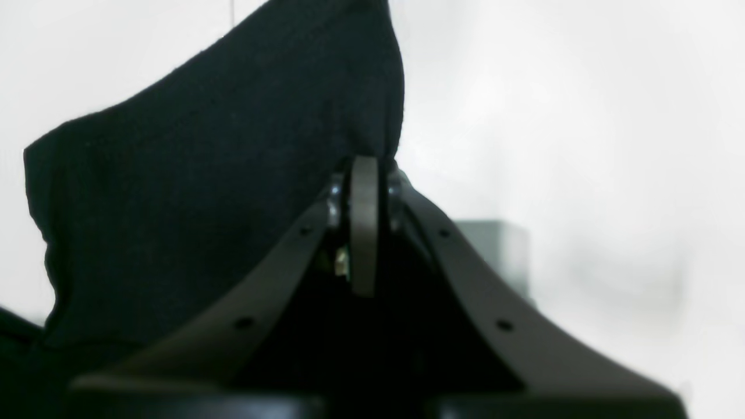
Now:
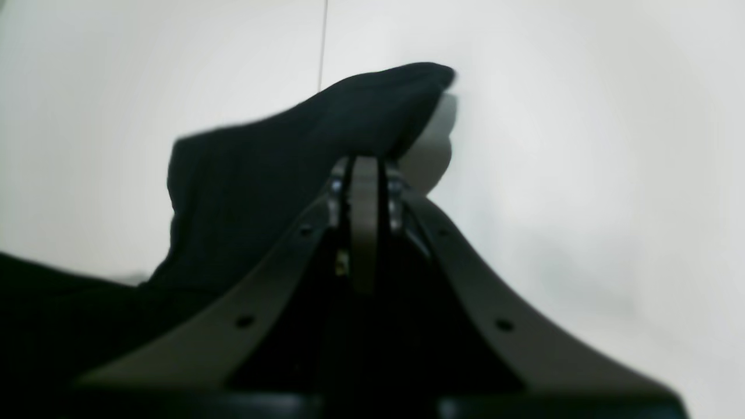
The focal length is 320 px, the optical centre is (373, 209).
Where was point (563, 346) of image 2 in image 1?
on the gripper
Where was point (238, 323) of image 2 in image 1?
on the gripper
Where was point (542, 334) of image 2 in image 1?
on the gripper
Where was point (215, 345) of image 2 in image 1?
on the gripper
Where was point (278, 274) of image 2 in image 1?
on the gripper
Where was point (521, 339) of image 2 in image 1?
on the gripper
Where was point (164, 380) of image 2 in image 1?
on the gripper
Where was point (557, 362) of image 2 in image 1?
on the gripper
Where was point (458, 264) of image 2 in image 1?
on the gripper
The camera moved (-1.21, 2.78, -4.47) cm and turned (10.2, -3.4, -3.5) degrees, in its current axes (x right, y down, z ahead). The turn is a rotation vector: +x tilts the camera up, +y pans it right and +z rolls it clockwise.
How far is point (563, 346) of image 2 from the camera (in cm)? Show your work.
Match in image 1: it moves with the camera, so can't triangulate
Depth ≈ 5.3 cm
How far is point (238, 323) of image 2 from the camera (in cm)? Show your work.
Match in image 1: it moves with the camera, so can't triangulate
Depth ≈ 5.8 cm
